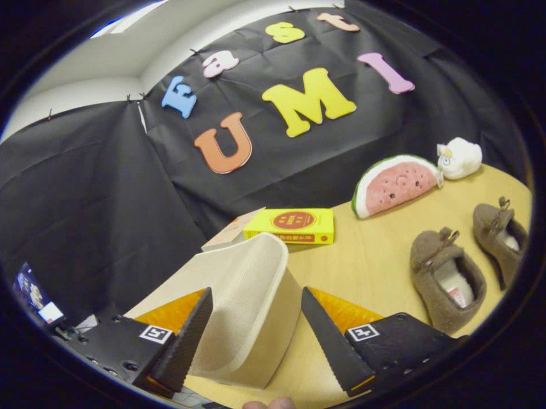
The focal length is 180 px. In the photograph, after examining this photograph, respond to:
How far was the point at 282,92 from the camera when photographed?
0.703 metres

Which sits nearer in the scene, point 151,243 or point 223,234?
point 223,234

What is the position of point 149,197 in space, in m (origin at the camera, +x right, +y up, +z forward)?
(-0.708, 0.046, 0.880)

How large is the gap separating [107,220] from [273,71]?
1.213 meters

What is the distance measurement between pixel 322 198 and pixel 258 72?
80.4 centimetres

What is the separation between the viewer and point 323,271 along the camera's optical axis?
14.10 inches

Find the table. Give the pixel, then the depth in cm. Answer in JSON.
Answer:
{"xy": [376, 261], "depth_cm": 30.5}

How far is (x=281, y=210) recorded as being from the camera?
621 mm

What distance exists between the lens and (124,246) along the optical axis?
0.688 m

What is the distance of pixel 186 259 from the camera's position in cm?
92.5

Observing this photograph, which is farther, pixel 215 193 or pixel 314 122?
pixel 215 193

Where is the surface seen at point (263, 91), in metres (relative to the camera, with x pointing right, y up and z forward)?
(-0.035, 0.627, 0.723)

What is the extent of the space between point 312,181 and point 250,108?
0.513 meters

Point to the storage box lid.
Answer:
(245, 307)

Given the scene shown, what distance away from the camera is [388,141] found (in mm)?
642

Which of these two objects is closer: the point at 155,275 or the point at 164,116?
the point at 155,275

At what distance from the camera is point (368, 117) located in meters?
0.633

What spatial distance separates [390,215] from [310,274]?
299mm

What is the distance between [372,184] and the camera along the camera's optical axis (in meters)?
0.467
